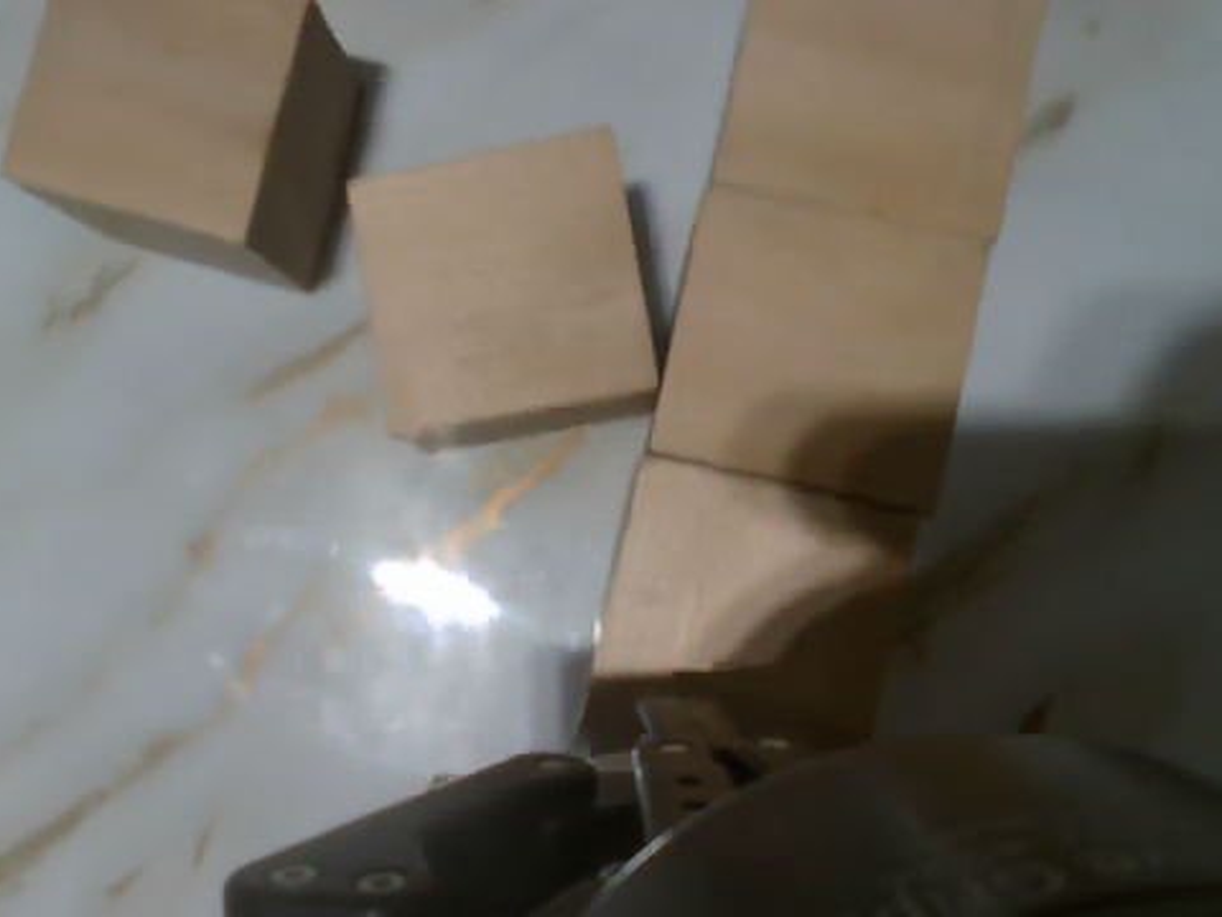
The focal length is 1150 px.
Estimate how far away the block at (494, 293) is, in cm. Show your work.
Physical size ≈ 5.9 cm
Edge pixels: (372, 316), (638, 267)
Size in pixels = √((638 - 372)² + (316 - 267)²) = 270 px
Depth = focal length × physical size / size in pixels = 1150 × 5.9 / 270 = 25.1 cm
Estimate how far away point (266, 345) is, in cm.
31.6
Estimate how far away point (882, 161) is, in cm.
24.5
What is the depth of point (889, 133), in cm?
24.5
